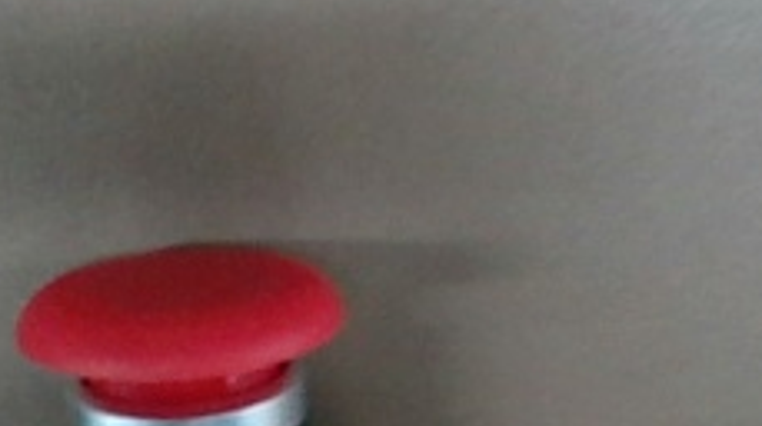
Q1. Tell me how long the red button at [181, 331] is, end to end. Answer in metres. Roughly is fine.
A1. approx. 0.04 m

